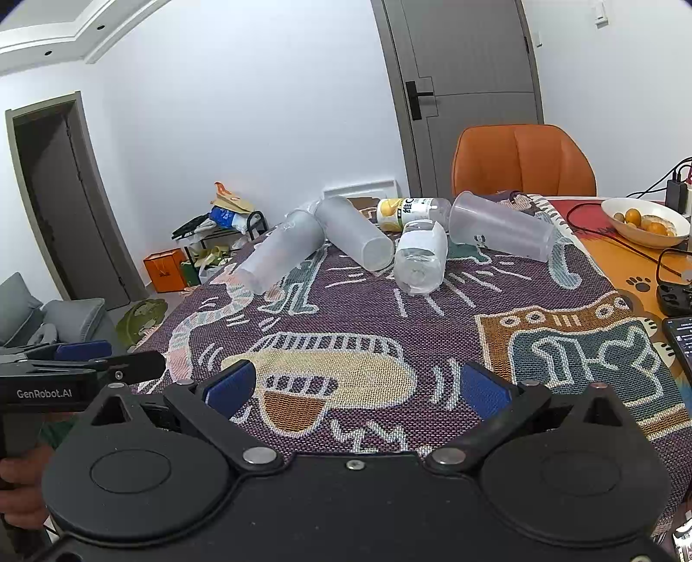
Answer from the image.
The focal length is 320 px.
The point at (416, 377) is at a depth of twenty-seven centimetres.
In camera coordinates, the point at (483, 81) has a depth of one hundred forty-one centimetres.
The z-distance from the camera to the point at (439, 64) is one hundred forty-two centimetres.
The point at (549, 340) is at a depth of twenty-six centimetres.
The straight-line distance between the point at (416, 377) and the point at (225, 131) is two hundred seven centimetres.
The distance separating the point at (177, 287) and the point at (549, 340) is roughly two hundred sixty-five centimetres.
